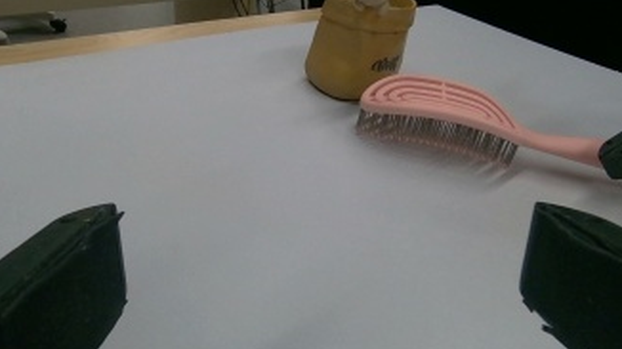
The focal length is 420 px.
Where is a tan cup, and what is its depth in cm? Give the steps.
Pixel: (361, 35)
Edges: (317, 28), (401, 55)
Size in the image = sqrt((401 - 317)^2 + (55 - 28)^2) = 88 px
True size: about 7.3 cm
Distance = focal length * true size / size in the image = 420 * 7.3 / 88 = 34.8 cm
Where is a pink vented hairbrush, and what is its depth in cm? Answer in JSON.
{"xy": [428, 111], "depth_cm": 28.9}
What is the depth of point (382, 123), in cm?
31.6
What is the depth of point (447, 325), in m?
0.190
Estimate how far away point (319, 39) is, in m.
0.345
